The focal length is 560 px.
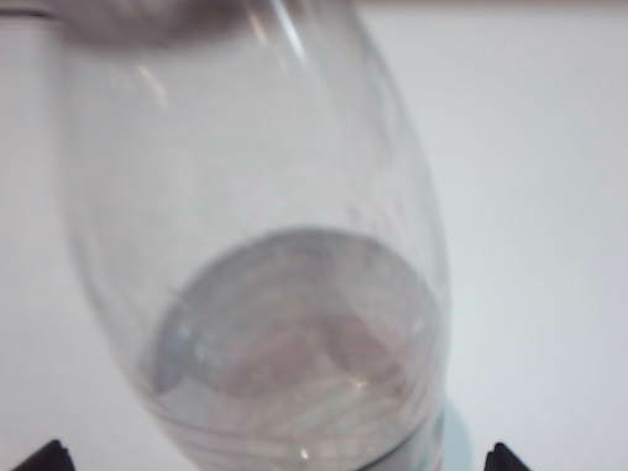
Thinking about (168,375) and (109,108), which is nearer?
(168,375)

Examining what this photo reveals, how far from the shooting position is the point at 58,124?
413 mm

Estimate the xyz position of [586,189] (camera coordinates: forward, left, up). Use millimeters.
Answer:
(301, -147, 25)

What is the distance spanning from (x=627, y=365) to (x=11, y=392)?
278 millimetres

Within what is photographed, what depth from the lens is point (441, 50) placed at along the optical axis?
1.337ft

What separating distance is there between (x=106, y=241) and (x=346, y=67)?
0.207m

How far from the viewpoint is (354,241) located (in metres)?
0.301

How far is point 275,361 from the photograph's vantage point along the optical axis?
0.260 metres

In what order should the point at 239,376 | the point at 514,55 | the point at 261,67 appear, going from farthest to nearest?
1. the point at 261,67
2. the point at 514,55
3. the point at 239,376

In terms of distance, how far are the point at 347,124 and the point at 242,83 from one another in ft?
0.317

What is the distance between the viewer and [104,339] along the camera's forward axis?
0.928 ft

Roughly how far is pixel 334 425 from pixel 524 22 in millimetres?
332

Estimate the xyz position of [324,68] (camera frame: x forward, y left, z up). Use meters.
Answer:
(0.413, -0.008, 0.122)

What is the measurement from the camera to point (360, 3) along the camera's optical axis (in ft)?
1.535

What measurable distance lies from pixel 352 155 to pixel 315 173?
0.027m

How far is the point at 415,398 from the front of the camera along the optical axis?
0.782 ft

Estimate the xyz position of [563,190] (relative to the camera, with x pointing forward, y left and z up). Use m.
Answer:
(0.303, -0.136, 0.024)

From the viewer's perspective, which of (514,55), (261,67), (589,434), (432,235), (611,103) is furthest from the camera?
(261,67)

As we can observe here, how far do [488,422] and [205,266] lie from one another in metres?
0.163

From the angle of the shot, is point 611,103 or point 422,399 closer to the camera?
point 422,399

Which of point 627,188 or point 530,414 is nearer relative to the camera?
point 530,414

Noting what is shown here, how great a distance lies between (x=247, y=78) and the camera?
418mm

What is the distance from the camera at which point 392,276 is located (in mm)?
283
